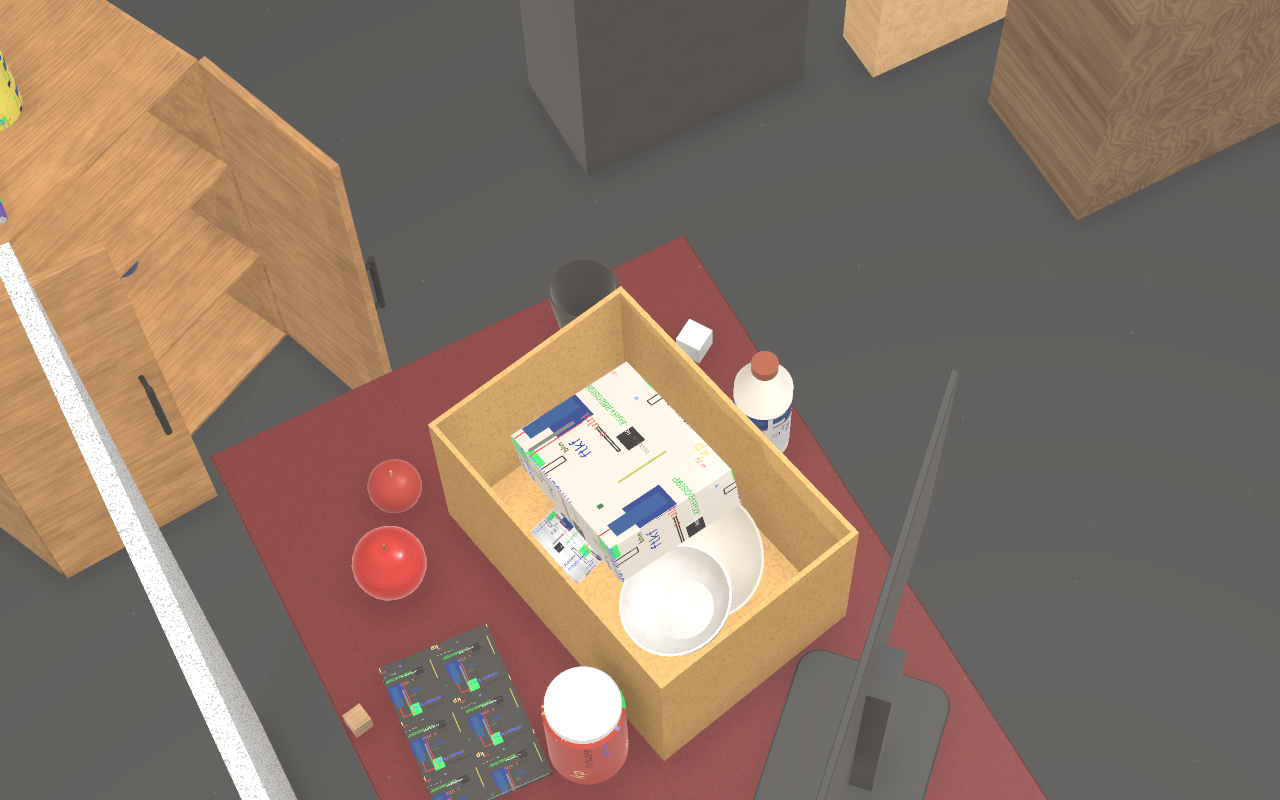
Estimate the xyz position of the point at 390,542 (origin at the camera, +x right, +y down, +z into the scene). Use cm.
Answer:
(-27.1, 15.5, 236.7)

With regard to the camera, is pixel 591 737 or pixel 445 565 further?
pixel 445 565

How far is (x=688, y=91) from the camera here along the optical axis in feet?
11.73

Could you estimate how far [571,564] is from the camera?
2.31 m

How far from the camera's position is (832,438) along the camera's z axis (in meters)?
3.40

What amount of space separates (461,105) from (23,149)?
1045mm

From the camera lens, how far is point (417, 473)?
2.44m

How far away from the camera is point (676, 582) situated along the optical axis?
91.11 inches

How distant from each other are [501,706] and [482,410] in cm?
32.0

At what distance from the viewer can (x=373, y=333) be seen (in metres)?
3.15

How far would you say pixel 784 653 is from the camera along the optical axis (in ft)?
7.67

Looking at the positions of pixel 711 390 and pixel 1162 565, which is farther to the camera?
pixel 1162 565

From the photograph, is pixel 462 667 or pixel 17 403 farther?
pixel 17 403

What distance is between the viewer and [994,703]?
10.464 feet

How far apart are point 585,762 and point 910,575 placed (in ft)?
3.77

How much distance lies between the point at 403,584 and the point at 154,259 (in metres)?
1.12

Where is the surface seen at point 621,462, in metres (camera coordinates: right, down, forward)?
(-0.019, 0.065, 2.255)
